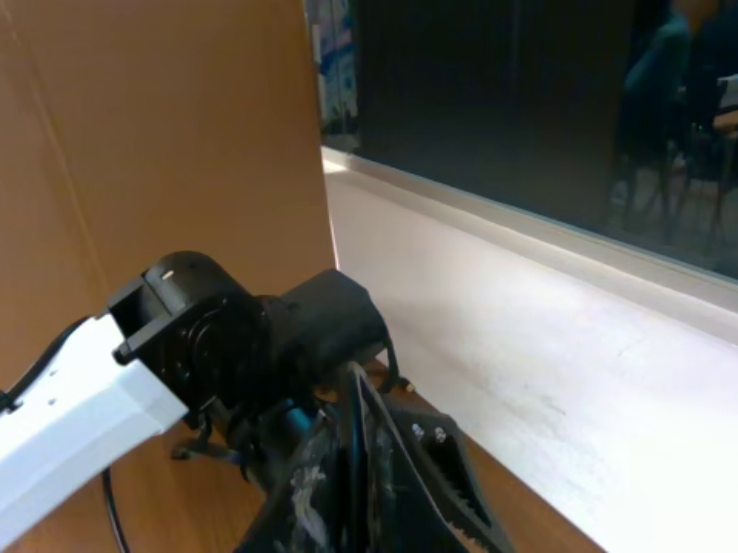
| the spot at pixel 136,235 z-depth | 78.5 cm |
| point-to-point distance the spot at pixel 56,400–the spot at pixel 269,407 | 11.1 cm |
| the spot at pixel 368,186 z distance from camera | 85.2 cm |
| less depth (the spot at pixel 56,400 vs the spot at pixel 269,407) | the spot at pixel 56,400 |
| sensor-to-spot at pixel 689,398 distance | 48.0 cm |
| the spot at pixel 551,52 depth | 114.0 cm |
